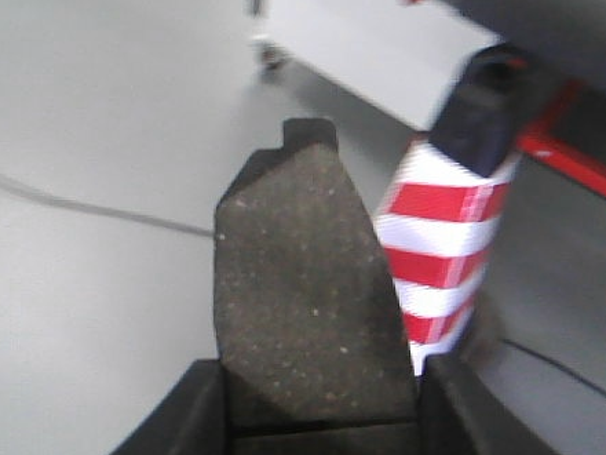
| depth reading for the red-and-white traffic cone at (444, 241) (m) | 0.9 |
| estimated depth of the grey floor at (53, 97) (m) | 1.5 |
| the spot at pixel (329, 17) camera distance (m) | 1.4 |
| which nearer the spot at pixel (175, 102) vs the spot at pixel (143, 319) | spot at pixel (143, 319) |
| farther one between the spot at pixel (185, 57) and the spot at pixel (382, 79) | spot at pixel (185, 57) |
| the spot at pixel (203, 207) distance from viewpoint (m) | 1.4 |
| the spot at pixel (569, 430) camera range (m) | 1.1 |
